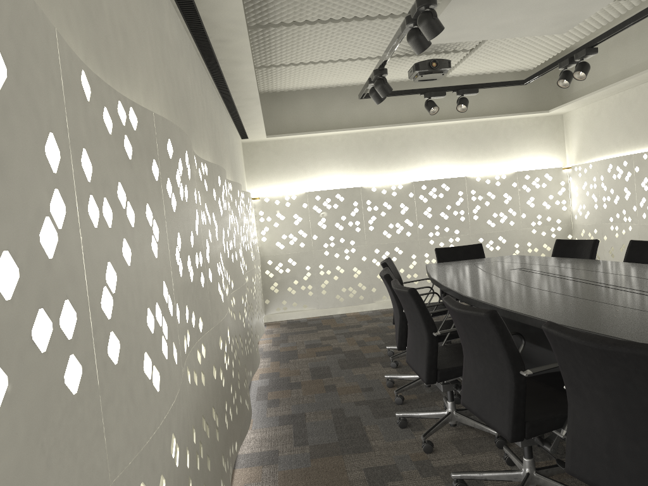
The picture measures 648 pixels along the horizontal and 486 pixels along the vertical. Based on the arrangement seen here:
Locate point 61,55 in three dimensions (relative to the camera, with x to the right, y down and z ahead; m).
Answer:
(-0.37, -0.27, 0.79)

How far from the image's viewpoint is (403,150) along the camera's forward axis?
20.9 feet

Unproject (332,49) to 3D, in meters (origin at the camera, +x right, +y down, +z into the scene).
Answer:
(0.07, -1.61, 4.66)

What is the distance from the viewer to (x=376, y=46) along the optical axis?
470 centimetres

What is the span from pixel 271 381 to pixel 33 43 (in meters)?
3.49

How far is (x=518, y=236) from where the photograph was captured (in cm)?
636

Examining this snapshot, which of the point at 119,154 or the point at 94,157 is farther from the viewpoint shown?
the point at 119,154

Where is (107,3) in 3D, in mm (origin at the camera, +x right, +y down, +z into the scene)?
(-496, -548, 1284)

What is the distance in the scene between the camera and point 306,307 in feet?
20.8

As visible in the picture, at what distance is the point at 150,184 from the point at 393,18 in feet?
10.7

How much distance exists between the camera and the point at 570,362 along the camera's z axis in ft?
5.00

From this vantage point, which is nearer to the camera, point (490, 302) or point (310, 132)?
point (490, 302)

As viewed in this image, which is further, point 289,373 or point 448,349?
point 289,373

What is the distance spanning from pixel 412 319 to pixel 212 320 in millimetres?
1051

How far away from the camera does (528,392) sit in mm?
2088

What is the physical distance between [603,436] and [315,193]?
4.88 m

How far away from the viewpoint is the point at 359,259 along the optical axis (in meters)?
6.24

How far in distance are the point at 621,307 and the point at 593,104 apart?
14.5 feet

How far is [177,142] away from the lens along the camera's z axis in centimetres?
157

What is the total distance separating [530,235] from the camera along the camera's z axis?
638 centimetres

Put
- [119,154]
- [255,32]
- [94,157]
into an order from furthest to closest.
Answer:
[255,32], [119,154], [94,157]

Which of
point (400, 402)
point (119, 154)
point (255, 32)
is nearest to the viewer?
point (119, 154)

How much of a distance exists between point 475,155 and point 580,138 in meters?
1.13
